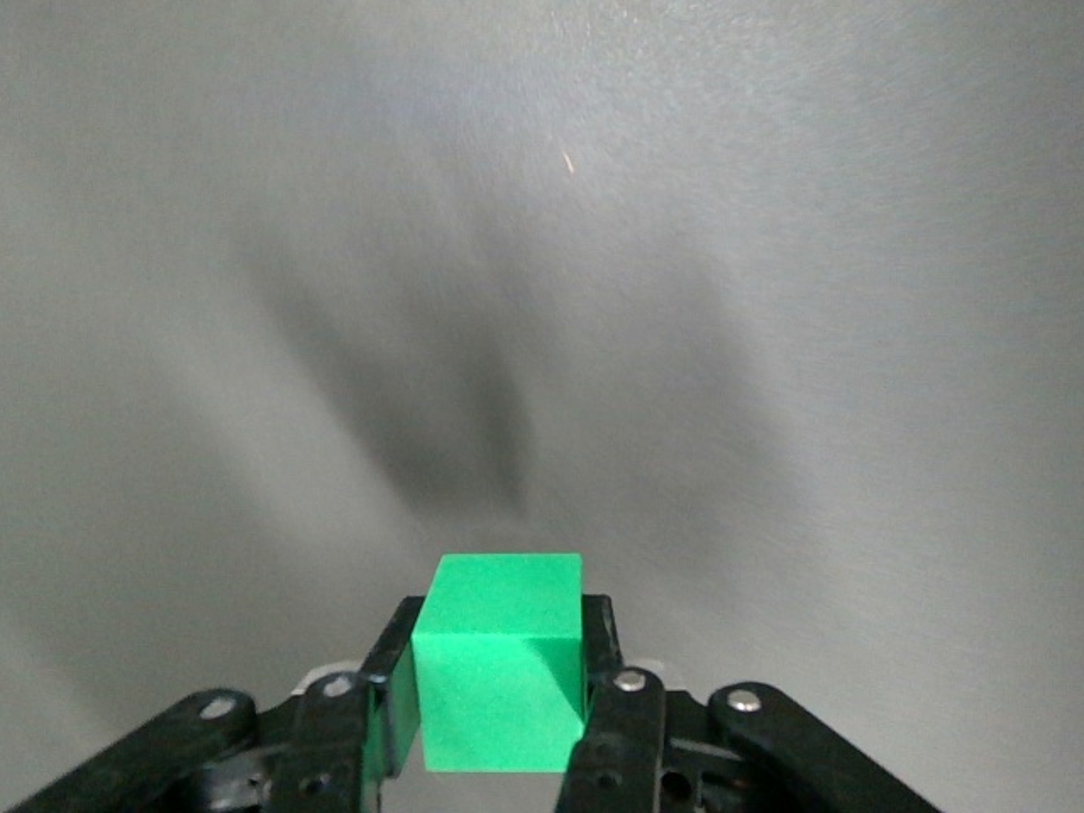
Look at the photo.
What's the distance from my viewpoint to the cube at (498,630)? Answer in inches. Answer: 5.1 inches
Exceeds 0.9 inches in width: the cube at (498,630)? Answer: yes
